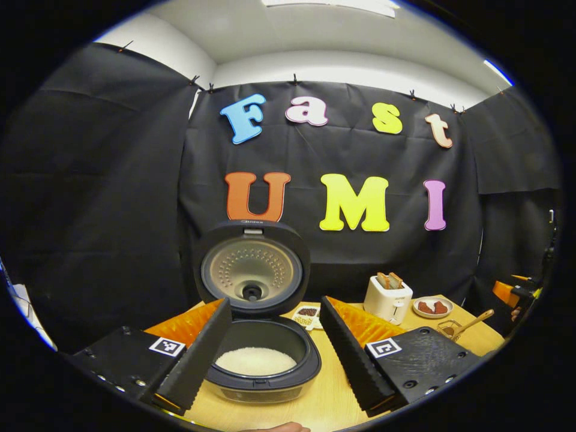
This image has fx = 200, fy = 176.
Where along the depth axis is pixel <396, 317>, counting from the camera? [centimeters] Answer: 44.7 centimeters
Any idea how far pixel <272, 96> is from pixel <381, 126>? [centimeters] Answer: 61.0 centimeters
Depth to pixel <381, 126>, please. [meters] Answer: 0.792 meters
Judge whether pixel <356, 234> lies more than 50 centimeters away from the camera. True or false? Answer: true
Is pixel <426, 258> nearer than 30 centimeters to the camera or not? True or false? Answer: false
